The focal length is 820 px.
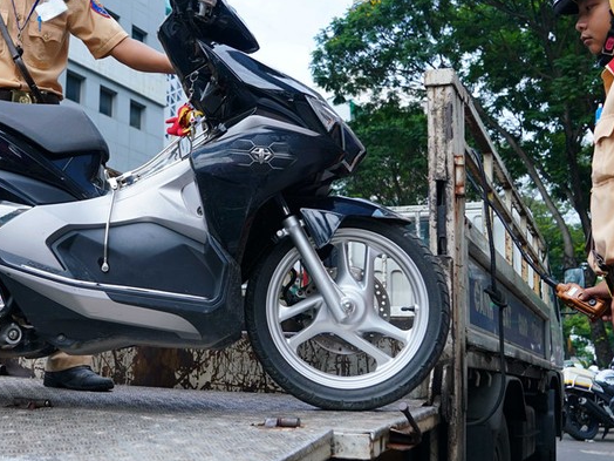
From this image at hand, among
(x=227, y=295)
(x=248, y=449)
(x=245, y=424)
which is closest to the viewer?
(x=248, y=449)

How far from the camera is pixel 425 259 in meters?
2.62

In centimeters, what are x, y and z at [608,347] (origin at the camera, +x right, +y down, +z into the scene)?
(624, 241, 1725)

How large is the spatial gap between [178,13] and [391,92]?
49.7ft

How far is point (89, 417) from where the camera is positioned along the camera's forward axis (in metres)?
2.12

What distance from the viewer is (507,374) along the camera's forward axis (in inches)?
150

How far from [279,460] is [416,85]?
16387 millimetres

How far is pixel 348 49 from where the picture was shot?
17372mm

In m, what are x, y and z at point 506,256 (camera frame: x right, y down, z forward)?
(1.16, 0.15, 4.81)

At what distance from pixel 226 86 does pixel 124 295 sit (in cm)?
78

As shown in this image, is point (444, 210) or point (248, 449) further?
point (444, 210)

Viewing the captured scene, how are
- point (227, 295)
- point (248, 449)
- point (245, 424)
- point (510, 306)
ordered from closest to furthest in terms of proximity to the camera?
1. point (248, 449)
2. point (245, 424)
3. point (227, 295)
4. point (510, 306)

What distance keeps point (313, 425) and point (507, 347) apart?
6.68 feet

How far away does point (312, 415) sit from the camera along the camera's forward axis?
2320mm

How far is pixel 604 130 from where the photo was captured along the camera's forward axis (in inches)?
85.1

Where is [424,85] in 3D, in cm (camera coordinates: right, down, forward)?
(44, -55, 308)

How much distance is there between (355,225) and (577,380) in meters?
10.2

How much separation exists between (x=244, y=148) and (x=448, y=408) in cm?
113

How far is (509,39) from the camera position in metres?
14.9

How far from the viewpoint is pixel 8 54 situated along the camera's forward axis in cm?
294

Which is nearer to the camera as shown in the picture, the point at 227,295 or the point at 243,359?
the point at 227,295

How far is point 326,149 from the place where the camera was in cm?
264
